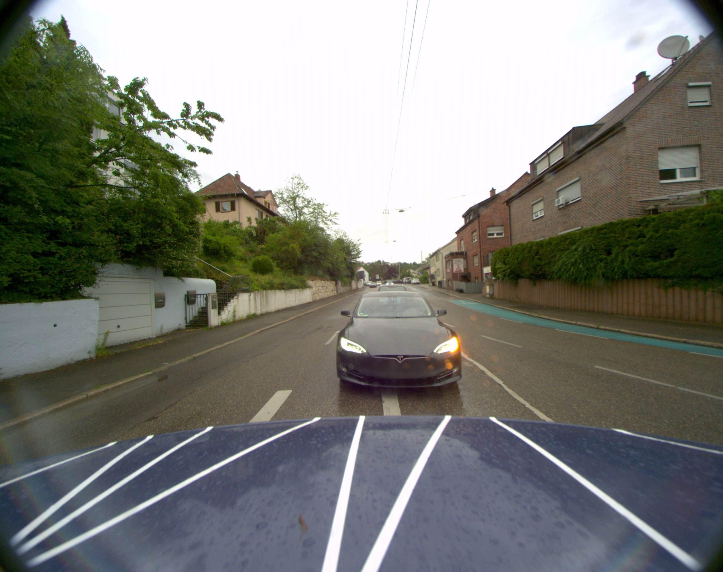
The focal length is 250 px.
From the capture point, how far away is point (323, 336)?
8.72 metres

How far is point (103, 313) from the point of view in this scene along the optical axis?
754 cm

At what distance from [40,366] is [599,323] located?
16.6 metres

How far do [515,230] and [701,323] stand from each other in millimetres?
14360

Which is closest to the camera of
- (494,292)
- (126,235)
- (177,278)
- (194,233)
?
(126,235)

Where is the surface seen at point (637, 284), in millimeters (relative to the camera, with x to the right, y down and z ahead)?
(11051, -186, 10208)

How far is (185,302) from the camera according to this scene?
10812 millimetres

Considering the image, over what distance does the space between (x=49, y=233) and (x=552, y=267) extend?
18.1m

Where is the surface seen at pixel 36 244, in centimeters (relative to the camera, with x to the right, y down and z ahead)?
(-658, -89, 512)

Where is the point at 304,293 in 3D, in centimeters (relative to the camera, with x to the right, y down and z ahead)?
(-513, 40, 2219)

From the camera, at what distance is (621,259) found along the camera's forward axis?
1017cm

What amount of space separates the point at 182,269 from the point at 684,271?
1776 centimetres

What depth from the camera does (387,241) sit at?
140ft

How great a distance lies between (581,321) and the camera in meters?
10.6

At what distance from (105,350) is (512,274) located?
20343 mm

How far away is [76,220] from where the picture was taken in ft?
19.5

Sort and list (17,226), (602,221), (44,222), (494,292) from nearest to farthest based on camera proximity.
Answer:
1. (17,226)
2. (44,222)
3. (602,221)
4. (494,292)

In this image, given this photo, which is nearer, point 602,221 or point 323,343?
point 323,343

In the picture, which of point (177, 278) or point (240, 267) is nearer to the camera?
point (177, 278)

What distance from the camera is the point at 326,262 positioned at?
30.3m

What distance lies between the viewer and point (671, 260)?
9456 mm

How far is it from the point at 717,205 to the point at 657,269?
2370 mm
